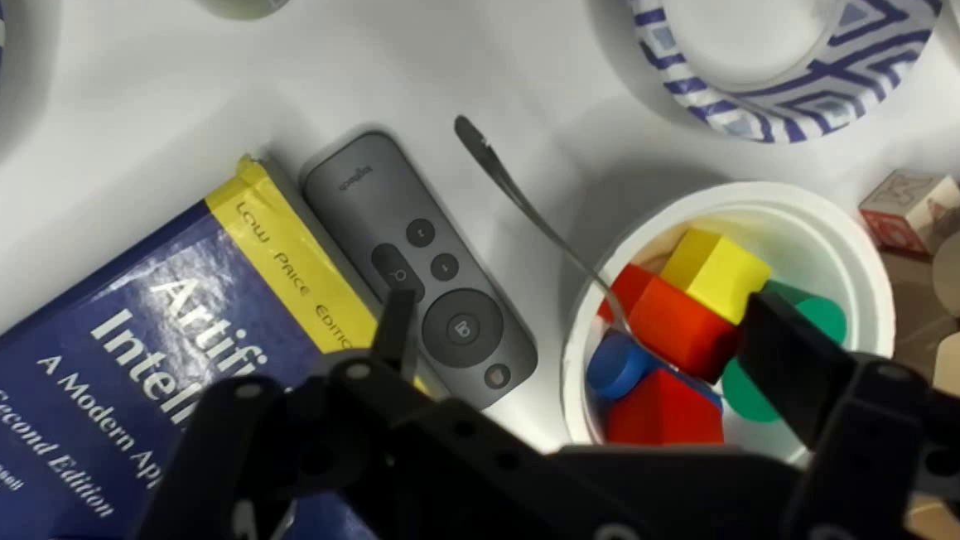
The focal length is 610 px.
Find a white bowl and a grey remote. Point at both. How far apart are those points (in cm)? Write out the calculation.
White bowl: pixel (873, 291), depth ≈ 26.1 cm
Grey remote: pixel (359, 192), depth ≈ 26.7 cm
Gap in the image plane ≈ 22.6 cm
Depth gap = 26.7 - 26.1 = 0.6 cm
Straight-line distance = √(gap in the image plane² + depth gap²) = √(22.6² + 0.6²) = 22.6 cm
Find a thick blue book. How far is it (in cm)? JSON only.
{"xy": [160, 359], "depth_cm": 22.7}
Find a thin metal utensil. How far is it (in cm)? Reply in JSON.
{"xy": [537, 220], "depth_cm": 29.0}
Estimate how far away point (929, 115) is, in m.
0.317
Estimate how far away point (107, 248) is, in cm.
25.7
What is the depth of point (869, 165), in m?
0.317
